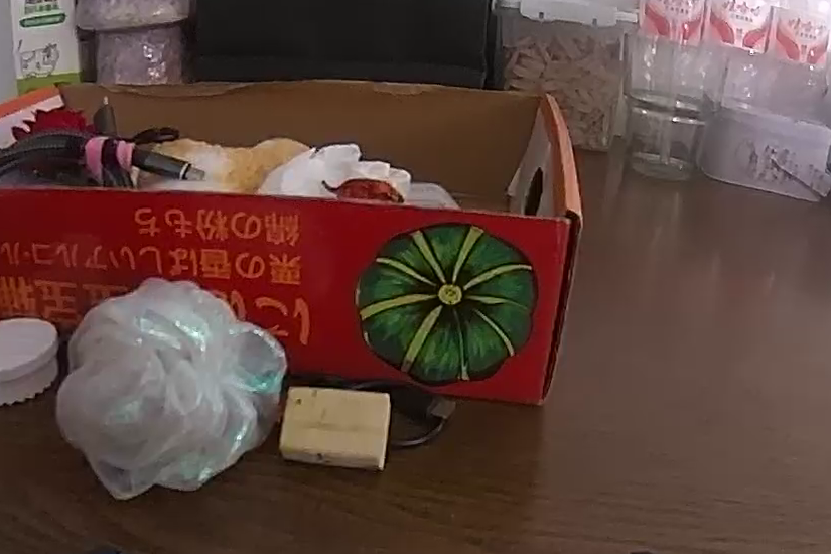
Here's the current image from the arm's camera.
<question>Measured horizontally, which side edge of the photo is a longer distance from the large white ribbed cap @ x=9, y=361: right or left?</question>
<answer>right</answer>
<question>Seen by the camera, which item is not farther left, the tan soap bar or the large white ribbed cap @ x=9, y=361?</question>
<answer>the tan soap bar</answer>
